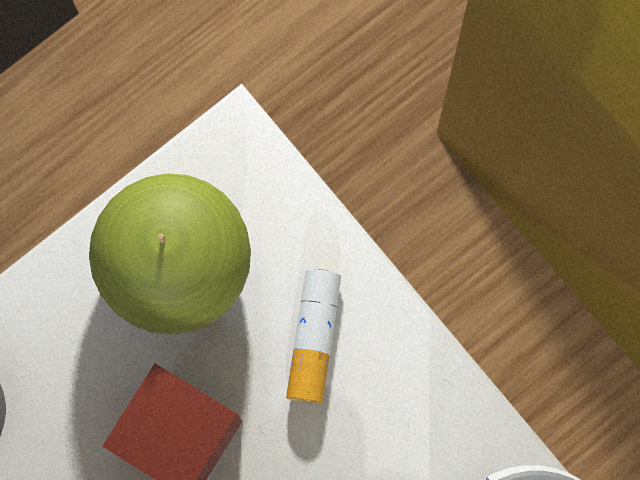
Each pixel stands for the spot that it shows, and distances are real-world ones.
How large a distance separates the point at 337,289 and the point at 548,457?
13.4 cm

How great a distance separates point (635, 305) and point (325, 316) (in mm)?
534

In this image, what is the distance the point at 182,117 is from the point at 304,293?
0.68m

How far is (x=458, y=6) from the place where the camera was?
1.51 m

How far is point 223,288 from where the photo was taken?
0.80 m

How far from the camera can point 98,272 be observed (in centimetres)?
80.3

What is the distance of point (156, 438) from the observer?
796mm

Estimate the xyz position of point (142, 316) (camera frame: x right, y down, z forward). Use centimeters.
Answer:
(-8.4, 3.6, 79.9)

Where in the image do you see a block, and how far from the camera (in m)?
[172, 429], 0.796 m

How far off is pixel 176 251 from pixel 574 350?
732mm

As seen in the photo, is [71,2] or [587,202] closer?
[587,202]

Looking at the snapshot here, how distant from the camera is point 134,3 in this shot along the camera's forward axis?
1515 mm

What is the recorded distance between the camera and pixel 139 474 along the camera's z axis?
33.01 inches

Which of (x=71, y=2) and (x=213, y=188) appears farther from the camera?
(x=71, y=2)

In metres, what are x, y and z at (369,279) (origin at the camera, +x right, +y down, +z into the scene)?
(0.025, 0.020, 0.855)

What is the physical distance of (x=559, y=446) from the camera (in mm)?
1439

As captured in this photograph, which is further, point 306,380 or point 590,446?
point 590,446

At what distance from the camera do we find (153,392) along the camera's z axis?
2.623 ft
